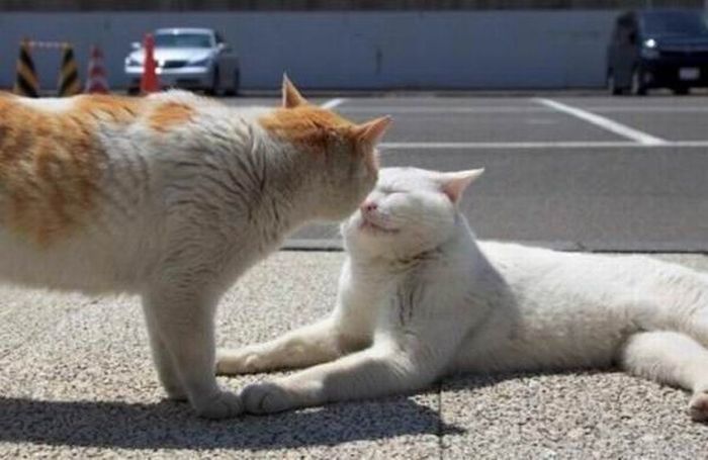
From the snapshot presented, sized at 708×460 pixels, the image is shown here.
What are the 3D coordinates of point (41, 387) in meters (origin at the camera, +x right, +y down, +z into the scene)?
(-1.12, 0.57, 4.60)

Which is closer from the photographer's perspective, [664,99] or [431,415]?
[431,415]

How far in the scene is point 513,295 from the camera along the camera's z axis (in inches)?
187

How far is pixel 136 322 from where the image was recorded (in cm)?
568

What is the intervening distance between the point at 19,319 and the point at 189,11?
3219 centimetres

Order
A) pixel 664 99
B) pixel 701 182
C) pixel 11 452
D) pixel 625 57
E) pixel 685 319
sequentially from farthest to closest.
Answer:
1. pixel 625 57
2. pixel 664 99
3. pixel 701 182
4. pixel 685 319
5. pixel 11 452

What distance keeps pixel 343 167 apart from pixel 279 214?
28cm

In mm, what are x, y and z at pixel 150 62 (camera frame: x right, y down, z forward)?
(-2824, -2326, 17688)

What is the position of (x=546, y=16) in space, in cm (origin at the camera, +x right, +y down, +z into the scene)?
(542, -601, 3594)

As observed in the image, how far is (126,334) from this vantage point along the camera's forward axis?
215 inches

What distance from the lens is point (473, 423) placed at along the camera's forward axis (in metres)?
4.12

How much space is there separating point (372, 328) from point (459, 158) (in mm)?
7676

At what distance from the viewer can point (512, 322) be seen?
4.68m

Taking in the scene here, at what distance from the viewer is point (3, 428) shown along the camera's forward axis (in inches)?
161

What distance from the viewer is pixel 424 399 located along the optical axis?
4375 millimetres

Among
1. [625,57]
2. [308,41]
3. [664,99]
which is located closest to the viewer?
[664,99]

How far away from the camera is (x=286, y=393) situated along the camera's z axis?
4199 mm

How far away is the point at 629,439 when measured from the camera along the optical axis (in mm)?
3951

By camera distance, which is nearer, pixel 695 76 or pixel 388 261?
pixel 388 261

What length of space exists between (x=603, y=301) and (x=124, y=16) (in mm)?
33256

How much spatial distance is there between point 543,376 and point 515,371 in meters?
0.11

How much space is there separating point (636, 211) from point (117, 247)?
19.4 ft

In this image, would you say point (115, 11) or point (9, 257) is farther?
point (115, 11)
